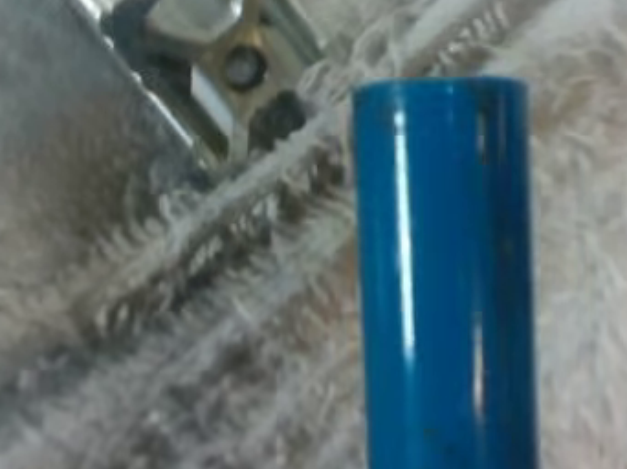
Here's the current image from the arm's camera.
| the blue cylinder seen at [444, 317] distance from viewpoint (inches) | 3.6 |
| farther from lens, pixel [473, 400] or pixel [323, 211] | pixel [323, 211] |
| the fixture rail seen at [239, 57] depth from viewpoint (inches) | 5.9 |
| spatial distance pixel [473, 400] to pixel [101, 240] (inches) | 3.2 |
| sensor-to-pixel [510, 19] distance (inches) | 6.4 |
